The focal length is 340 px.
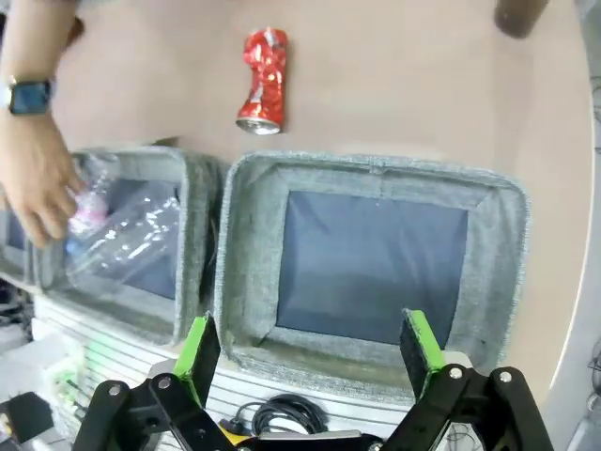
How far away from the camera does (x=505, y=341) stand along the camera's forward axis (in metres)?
0.27

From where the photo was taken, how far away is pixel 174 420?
78 mm

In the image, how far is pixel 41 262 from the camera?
0.42m

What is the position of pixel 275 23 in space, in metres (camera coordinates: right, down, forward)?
(-0.033, -0.275, 0.390)

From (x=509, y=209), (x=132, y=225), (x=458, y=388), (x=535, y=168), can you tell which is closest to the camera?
(x=458, y=388)

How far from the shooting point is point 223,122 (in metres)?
0.41

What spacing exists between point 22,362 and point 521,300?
0.98 meters

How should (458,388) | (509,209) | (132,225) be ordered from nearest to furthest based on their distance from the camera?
(458,388), (509,209), (132,225)

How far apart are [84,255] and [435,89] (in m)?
0.53

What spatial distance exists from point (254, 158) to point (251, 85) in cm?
14.6

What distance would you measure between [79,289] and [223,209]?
0.33m

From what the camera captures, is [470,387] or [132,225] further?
[132,225]

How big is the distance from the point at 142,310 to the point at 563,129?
605 mm

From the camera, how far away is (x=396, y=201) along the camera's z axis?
1.163 feet

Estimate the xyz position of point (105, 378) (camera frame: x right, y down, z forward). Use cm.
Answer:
(-47.3, 35.4, 67.6)

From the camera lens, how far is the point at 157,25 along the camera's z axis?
43.9 cm

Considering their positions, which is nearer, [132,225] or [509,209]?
[509,209]

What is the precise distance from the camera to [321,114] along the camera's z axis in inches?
14.99

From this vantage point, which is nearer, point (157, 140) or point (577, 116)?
point (577, 116)

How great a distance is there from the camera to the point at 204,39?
0.42m

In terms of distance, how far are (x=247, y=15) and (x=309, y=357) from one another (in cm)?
45.4

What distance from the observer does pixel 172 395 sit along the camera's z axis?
87 millimetres

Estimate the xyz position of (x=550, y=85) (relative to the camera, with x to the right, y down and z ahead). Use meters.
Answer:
(0.304, -0.178, 0.305)
